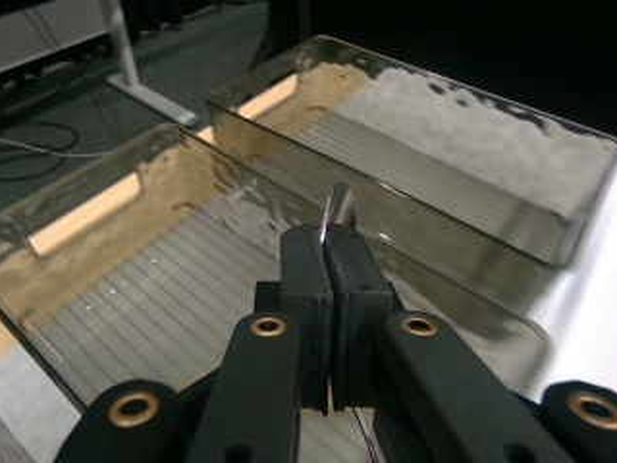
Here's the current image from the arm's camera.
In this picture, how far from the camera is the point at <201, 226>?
32.1 cm
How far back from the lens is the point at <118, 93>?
164.4 cm
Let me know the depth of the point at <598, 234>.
34.5 cm
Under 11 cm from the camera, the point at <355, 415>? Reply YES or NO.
NO
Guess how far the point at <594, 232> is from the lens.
34.7 cm
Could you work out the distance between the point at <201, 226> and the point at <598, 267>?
29.9 cm
